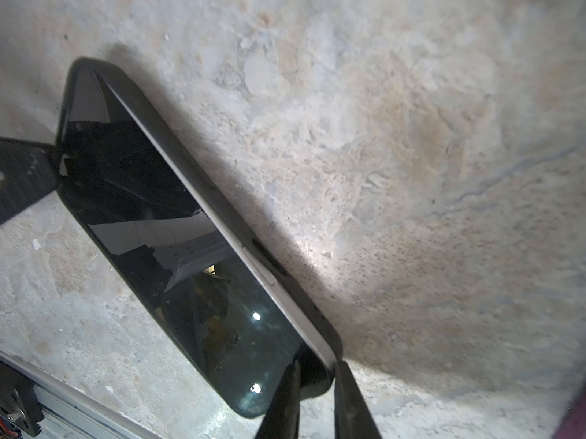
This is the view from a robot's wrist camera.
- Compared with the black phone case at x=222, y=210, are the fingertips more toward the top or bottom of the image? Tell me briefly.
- The fingertips are closer to the bottom edge than the black phone case at x=222, y=210.
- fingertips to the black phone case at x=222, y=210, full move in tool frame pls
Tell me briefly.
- Move 3 centimetres left, 5 centimetres up and 3 centimetres forward.
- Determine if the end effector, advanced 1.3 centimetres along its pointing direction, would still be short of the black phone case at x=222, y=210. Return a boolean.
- true
